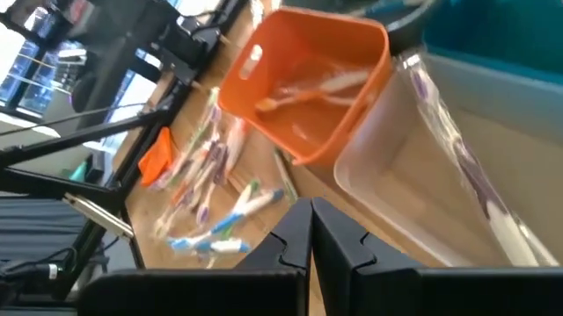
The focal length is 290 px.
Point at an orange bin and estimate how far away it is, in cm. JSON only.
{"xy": [308, 88], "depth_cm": 35.9}
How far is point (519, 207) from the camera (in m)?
0.212
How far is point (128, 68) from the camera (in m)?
0.871
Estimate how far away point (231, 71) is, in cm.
37.6
